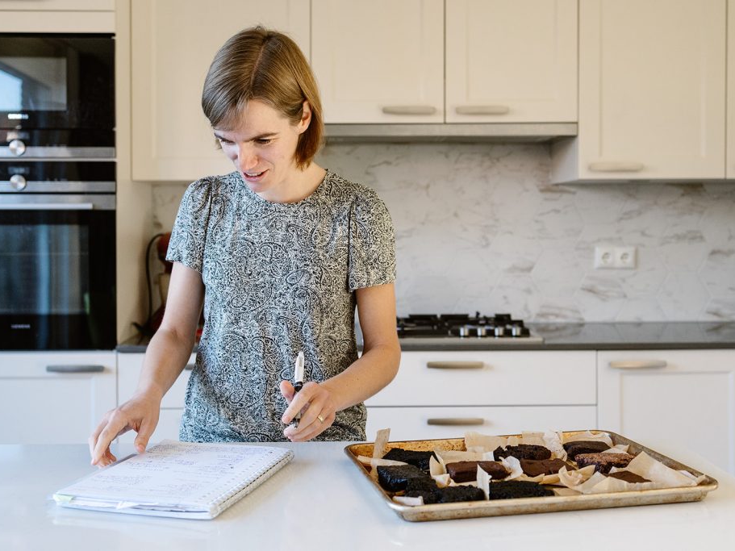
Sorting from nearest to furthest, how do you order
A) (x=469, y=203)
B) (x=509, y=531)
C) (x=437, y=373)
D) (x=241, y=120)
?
1. (x=509, y=531)
2. (x=241, y=120)
3. (x=437, y=373)
4. (x=469, y=203)

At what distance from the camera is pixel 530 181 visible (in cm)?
314

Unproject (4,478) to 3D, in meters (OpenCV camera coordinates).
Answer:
(-0.53, 0.29, 1.24)

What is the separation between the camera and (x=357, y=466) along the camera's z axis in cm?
123

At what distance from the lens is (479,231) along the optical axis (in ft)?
10.3

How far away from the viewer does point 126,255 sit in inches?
110

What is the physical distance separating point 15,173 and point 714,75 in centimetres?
225

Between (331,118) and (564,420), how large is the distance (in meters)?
1.21

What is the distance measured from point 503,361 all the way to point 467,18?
1118mm

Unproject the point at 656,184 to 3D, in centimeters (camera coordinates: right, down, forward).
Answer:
(106, -34, 313)

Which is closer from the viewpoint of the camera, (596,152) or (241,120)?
(241,120)

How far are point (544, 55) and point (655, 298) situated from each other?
102cm

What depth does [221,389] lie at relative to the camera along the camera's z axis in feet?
5.12

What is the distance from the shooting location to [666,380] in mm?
2635

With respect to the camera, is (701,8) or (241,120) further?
(701,8)

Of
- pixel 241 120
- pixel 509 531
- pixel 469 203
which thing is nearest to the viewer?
pixel 509 531

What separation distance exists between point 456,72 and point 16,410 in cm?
174

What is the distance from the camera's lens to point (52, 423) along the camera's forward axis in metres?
2.62

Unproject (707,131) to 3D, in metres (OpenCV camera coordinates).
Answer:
(1.13, -0.47, 2.81)

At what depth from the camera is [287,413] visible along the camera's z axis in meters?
1.19

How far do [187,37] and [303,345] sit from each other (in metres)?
1.59

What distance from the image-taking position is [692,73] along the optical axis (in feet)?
9.18

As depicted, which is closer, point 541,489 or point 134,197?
point 541,489
